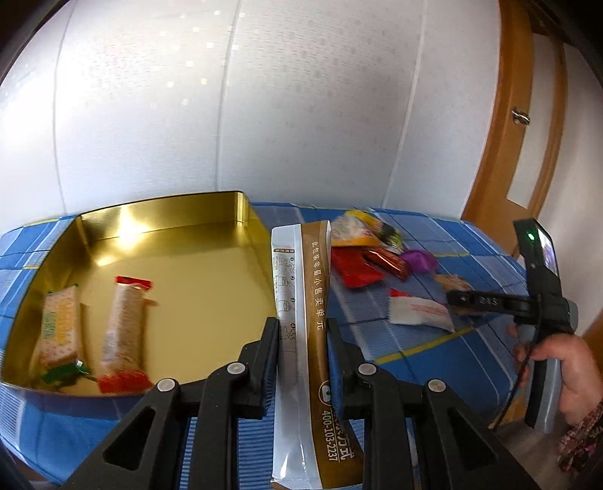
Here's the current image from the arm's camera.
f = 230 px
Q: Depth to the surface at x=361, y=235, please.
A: 28.1 cm
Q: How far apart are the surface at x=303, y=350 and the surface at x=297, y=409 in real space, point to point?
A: 2.8 cm
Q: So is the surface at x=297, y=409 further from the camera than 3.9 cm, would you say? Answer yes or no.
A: yes
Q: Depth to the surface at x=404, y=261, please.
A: 30.5 cm
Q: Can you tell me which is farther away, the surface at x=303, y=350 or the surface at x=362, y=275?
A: the surface at x=362, y=275
